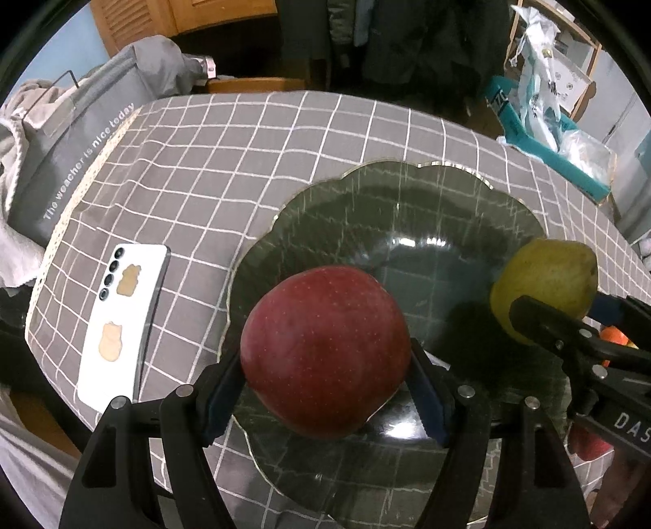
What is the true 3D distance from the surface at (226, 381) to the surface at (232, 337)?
Looks like 0.051 m.
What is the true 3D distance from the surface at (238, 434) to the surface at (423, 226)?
Looks like 0.198 m.
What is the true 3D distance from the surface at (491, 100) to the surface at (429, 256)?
Looks like 0.489 m.
